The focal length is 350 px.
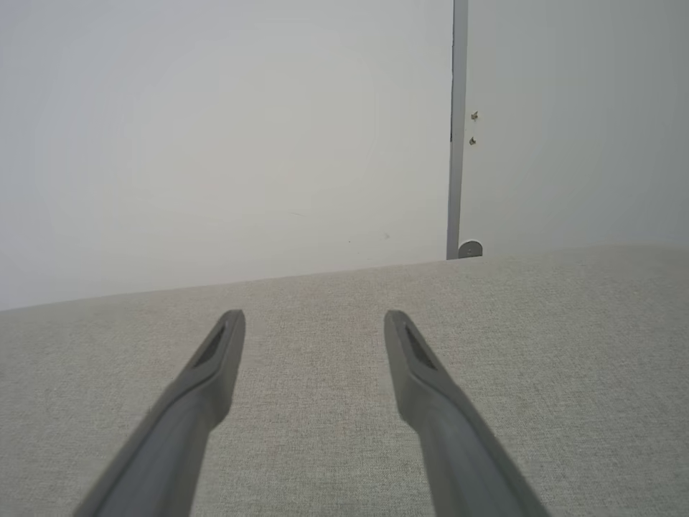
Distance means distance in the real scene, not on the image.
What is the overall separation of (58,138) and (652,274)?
30.91 inches

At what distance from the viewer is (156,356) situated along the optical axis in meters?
0.316

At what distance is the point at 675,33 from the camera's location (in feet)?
1.652

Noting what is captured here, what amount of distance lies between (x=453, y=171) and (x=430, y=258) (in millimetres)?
150

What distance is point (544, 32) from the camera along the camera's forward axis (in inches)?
19.66

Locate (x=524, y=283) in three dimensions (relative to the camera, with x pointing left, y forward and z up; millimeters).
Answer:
(-177, 369, -25)

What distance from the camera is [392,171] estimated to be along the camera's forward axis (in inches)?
22.01

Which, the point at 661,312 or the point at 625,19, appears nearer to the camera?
the point at 661,312

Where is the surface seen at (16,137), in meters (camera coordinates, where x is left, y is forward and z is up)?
(0.520, 0.500, 0.193)

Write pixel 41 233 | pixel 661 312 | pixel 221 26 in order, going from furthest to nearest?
1. pixel 41 233
2. pixel 221 26
3. pixel 661 312

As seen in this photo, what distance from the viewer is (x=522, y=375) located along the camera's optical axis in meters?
0.264

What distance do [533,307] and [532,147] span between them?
0.348 m

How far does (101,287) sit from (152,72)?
41.1 centimetres

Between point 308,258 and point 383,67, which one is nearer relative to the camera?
point 383,67

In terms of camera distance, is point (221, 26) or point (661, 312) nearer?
point (661, 312)

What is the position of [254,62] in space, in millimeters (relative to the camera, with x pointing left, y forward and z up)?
(124, 477, 270)

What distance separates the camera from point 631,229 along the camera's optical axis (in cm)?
64.6

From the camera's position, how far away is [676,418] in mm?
226

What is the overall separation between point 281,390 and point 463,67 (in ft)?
1.629

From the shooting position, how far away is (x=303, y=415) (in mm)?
246

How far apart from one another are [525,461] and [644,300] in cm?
21.3

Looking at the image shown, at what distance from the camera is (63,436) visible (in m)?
0.248

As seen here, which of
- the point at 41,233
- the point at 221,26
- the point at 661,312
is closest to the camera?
the point at 661,312
